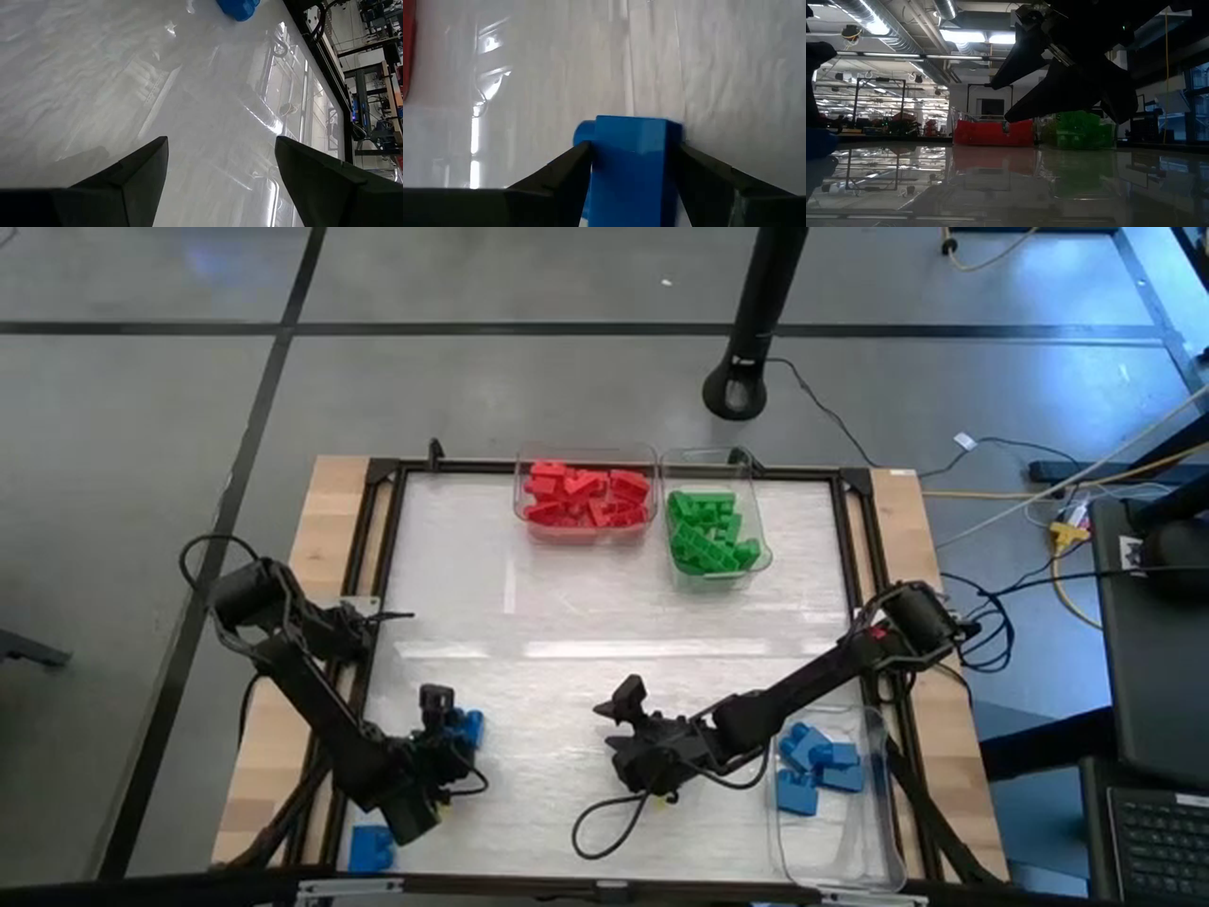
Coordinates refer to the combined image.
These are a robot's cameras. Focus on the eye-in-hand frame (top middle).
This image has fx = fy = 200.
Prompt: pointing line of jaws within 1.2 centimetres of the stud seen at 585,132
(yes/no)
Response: No

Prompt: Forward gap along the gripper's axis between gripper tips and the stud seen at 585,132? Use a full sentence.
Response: Along the gripper's pointing direction, the stud seen at 585,132 lies ahead of the fingertips by 12 millimetres.

